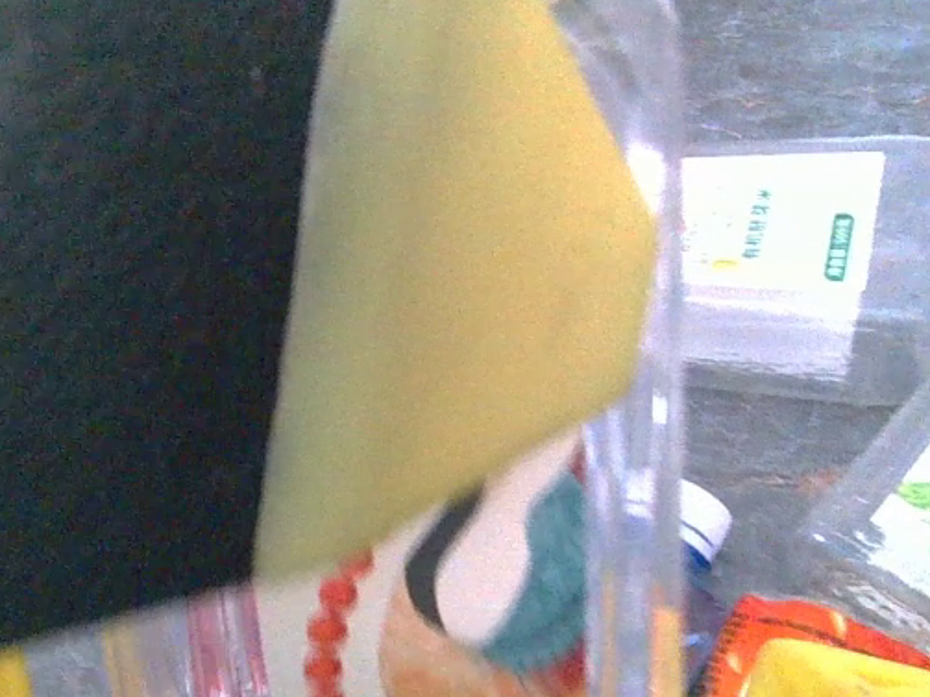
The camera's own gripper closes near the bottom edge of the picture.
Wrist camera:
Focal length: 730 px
fingertip distance (the colourful label near [923, 520]) (cm) = 16.5
